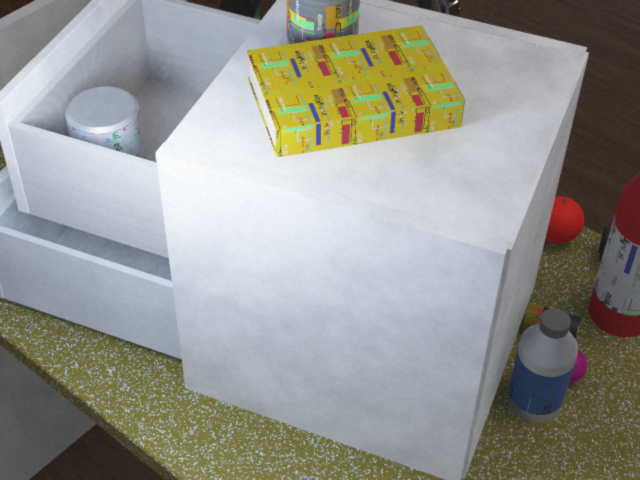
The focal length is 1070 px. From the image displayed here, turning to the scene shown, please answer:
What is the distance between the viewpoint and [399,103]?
95.3 centimetres

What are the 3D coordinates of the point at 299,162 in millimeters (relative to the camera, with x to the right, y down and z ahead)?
(-18, -68, 945)

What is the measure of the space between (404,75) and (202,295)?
0.296 meters

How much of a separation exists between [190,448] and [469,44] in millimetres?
512

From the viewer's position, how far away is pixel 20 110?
105.9 cm

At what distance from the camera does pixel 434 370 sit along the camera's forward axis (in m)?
1.005

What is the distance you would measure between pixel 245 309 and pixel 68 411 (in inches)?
42.13

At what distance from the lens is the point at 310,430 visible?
3.797ft

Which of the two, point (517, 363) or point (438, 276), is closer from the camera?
point (438, 276)

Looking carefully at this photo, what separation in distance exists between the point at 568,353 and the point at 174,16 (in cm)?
56.9

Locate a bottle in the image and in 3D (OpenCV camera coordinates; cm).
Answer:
(543, 368), at (23.0, 13.2, 110.5)

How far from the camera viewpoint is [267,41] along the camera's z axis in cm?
107.1

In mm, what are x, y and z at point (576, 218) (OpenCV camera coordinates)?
(318, -27, 1330)

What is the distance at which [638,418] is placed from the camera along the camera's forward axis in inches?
46.40

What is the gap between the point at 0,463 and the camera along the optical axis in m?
1.926

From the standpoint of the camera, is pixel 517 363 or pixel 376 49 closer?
pixel 376 49

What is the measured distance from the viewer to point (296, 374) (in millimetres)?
1097

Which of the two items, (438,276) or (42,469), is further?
(42,469)
